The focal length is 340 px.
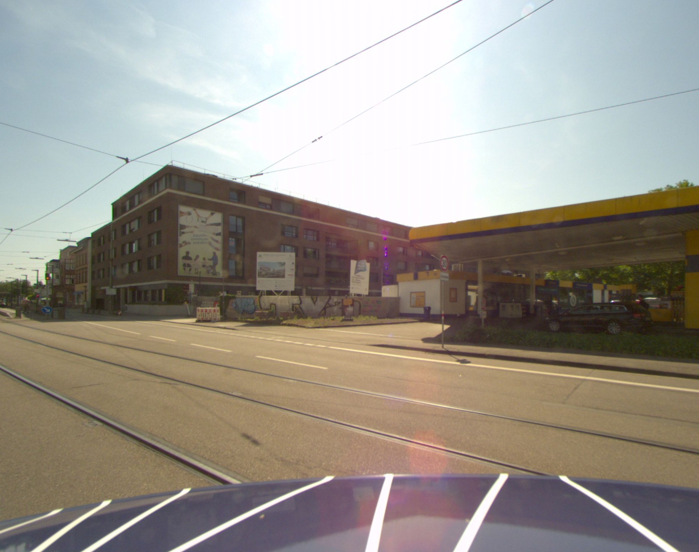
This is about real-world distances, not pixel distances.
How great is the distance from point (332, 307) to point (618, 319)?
1960 centimetres

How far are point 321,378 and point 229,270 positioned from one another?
136 ft

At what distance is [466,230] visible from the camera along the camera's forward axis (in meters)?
16.3

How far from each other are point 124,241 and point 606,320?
61.4 meters

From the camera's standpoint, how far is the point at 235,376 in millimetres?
7880

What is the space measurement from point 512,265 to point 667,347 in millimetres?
19785

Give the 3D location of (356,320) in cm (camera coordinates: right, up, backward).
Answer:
(63, -319, -2381)

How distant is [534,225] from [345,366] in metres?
10.7

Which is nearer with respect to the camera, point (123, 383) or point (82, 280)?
point (123, 383)

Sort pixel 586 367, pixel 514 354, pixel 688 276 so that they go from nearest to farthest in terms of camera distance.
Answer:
1. pixel 586 367
2. pixel 514 354
3. pixel 688 276

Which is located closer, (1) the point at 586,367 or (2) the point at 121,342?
(1) the point at 586,367

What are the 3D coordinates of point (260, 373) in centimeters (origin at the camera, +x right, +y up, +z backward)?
(-206, -233, -809)

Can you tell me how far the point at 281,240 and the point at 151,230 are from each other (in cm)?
1579

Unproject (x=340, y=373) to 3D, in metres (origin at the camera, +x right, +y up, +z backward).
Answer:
(-0.18, -2.36, -8.02)

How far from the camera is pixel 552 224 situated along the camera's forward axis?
1362 centimetres

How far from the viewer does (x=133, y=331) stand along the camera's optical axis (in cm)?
1982

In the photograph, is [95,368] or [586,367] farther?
[95,368]

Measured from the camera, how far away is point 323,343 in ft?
49.3

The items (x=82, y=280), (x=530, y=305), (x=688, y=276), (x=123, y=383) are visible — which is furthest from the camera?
(x=82, y=280)

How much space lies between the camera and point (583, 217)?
42.0 ft

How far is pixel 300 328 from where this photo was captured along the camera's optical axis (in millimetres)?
21192

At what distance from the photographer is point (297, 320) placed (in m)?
26.4

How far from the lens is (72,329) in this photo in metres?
21.0
